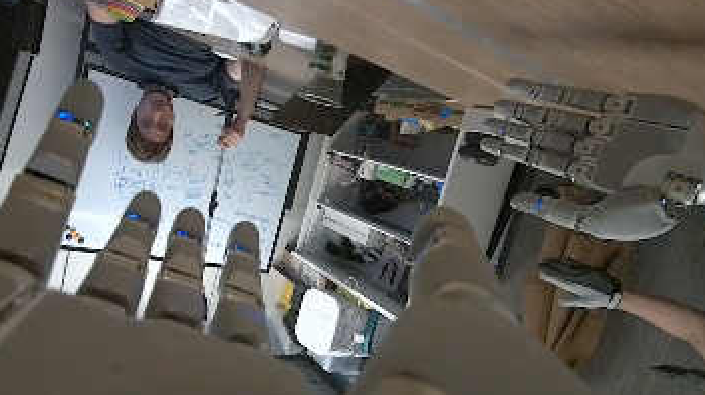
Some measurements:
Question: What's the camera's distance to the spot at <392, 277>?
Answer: around 240.5 centimetres

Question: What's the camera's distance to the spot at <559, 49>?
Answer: around 54.8 centimetres

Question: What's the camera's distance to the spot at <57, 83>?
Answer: around 197.0 centimetres

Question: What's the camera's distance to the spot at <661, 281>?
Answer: around 189.5 centimetres

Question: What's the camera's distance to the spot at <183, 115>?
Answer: around 202.6 centimetres

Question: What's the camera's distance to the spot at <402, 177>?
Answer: around 236.2 centimetres

